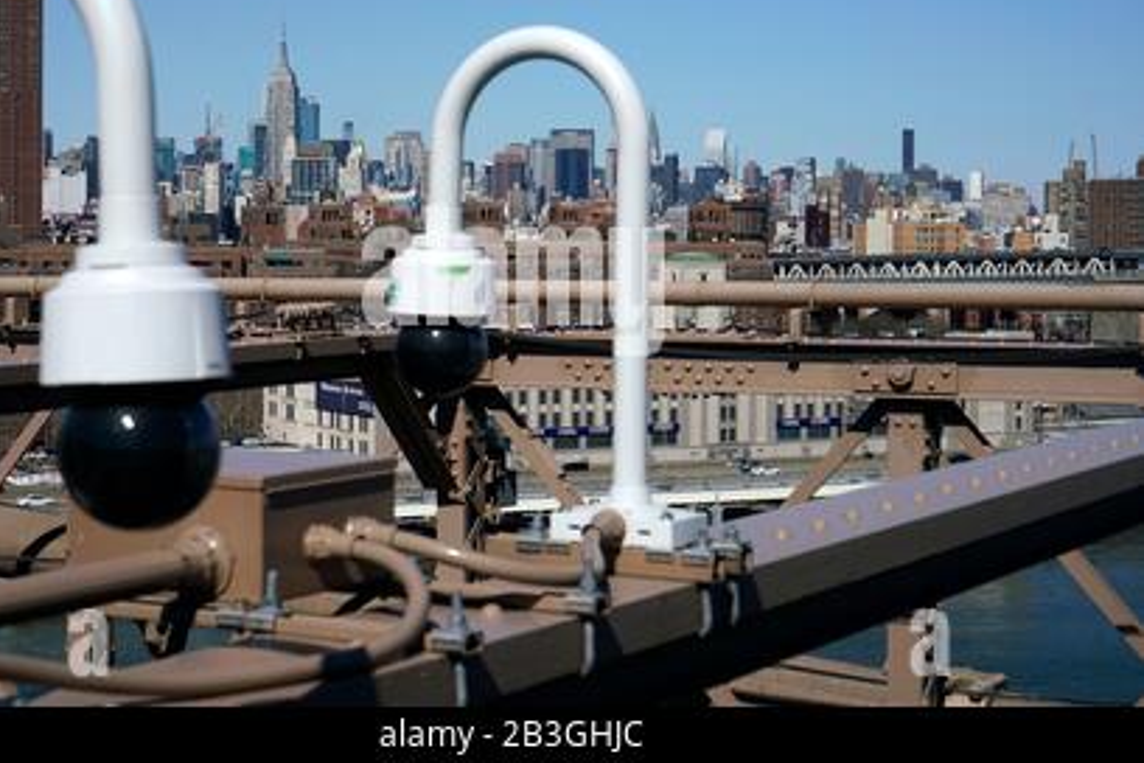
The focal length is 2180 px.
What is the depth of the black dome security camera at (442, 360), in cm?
420.3
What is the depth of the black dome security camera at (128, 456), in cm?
267.4
